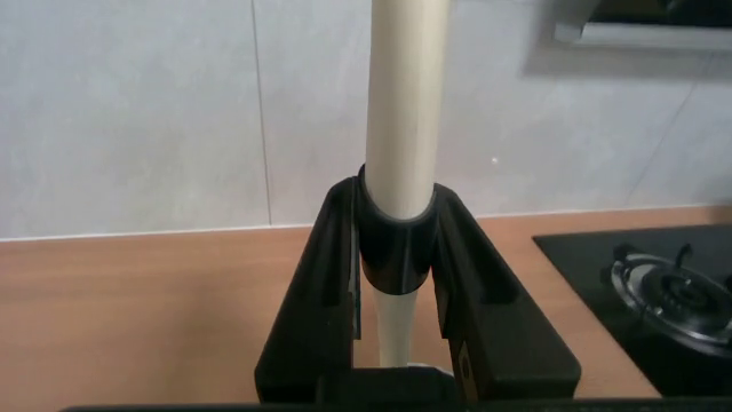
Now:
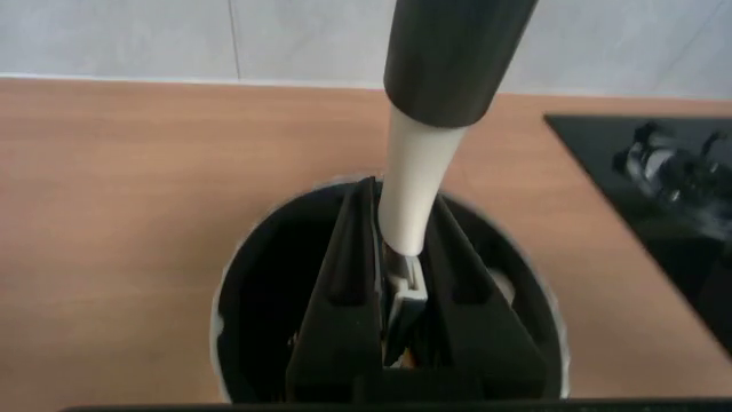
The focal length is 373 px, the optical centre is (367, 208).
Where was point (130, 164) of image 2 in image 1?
[185, 313]
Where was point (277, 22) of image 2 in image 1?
[302, 178]
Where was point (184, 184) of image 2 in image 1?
[231, 331]
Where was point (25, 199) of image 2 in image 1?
[102, 354]
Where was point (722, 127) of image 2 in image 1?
[690, 239]
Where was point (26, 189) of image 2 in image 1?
[102, 343]
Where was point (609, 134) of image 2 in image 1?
[592, 250]
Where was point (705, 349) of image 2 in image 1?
out of view
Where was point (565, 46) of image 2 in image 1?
[543, 177]
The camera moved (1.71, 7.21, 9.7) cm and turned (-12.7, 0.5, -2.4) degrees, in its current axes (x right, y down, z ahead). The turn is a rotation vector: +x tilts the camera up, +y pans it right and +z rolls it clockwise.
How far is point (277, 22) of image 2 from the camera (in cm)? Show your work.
Match in image 1: (302, 178)
Lens distortion: small
Corrected for the turn = (302, 178) rotated by (12.7, -0.5, 2.4) degrees = (299, 89)
Disparity in y = 89 - 22 = 67 px
Pixels from centre = 89 - 208 = -119 px
Depth = (focal length * move down - pixels from centre * move ahead) / disparity = (373 * 7.21 - (-119) * 9.7) / 67 = (2689.33 - (-1154.3)) / 67 = 3843.63 / 67 = 57.4 cm
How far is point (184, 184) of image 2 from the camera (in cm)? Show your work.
Match in image 1: (231, 331)
Lens distortion: small
Corrected for the turn = (231, 331) rotated by (12.7, -0.5, 2.4) degrees = (230, 239)
Disparity in y = 239 - 184 = 55 px
Pixels from centre = 239 - 208 = 31 px
Depth = (focal length * move down - pixels from centre * move ahead) / disparity = (373 * 7.21 - 31 * 9.7) / 55 = (2689.33 - 300.7) / 55 = 2388.63 / 55 = 43.4 cm
